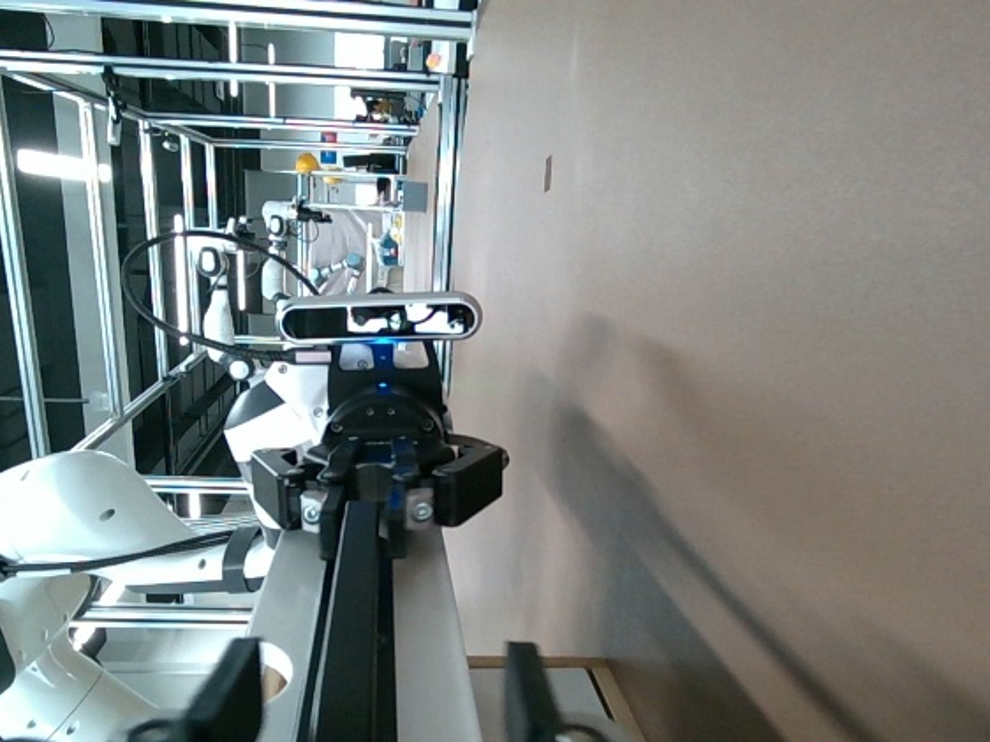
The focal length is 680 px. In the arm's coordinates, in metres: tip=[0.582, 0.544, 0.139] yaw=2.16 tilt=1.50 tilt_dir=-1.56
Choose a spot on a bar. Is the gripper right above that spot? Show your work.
Bar: at (363, 688)
Going straight down, the gripper lands at: (934, 668)
Error right in the picture ≈ -0.024 m
Error up in the picture ≈ -0.001 m
Picture right, in the arm's axes = (cos(yaw), sin(yaw)) = (cos(2.16), sin(2.16)) = (-0.556, 0.831)
Picture up, in the arm's axes = (-sin(yaw), cos(yaw)) = (-0.831, -0.556)
Move = error right × picture right + error up × picture up = -0.024 × (-0.556, 0.831) + (-0.001) × (-0.831, -0.556) = (0.014, -0.019) m
Goal = tip + move = (0.582, 0.544) + (0.014, -0.019) = (0.596, 0.525) m
Length of the move = √(0.014² + (-0.019)²) = 0.024 m
Lined up (within 0.02 m)? 0.024 ≥ 0.02, so no
